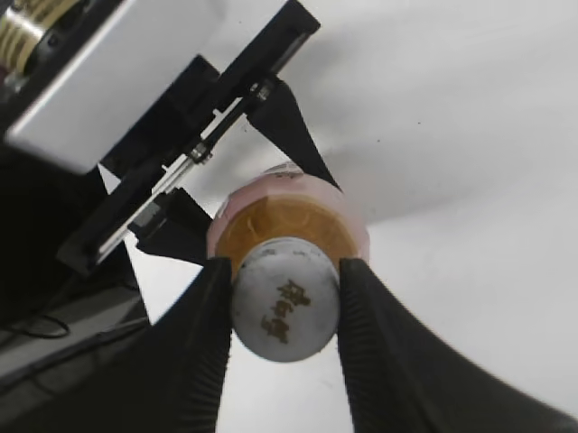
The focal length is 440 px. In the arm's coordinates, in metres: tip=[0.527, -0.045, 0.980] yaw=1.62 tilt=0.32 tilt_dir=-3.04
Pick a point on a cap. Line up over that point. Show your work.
Cap: at (284, 300)
Spot straight below the gripper: (286, 293)
Offset right in the picture: about -0.001 m
Offset up in the picture: about 0.005 m
Picture right, in the arm's axes = (cos(yaw), sin(yaw)) = (cos(1.62), sin(1.62)) = (-0.049, 0.999)
Picture up, in the arm's axes = (-sin(yaw), cos(yaw)) = (-0.999, -0.049)
Move = offset right * picture right + offset up * picture up = -0.001 * (-0.049, 0.999) + 0.005 * (-0.999, -0.049) = (-0.005, -0.001) m
Goal = tip + move = (0.527, -0.045) + (-0.005, -0.001) = (0.522, -0.046) m
Length of the move = sqrt((-0.005)^2 + (-0.001)^2) = 0.005 m
Lined up to begin with (within 0.02 m)? 0.005 < 0.02, so yes
